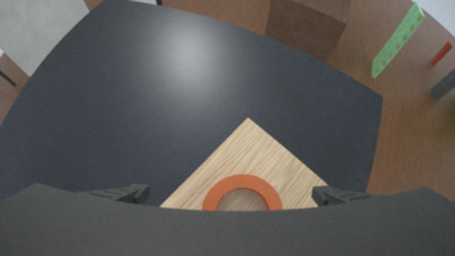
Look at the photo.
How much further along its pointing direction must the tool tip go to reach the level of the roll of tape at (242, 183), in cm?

Around 16.9 centimeters to go.

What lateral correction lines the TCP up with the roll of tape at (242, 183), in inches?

Just about 0.6 inches to the right.

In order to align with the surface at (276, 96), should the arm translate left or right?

That's right.

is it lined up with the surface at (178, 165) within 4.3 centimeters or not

Nope.

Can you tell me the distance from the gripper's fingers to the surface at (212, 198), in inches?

7.2 inches from the fingertips.

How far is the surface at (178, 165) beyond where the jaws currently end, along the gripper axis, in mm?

204 millimeters forward.

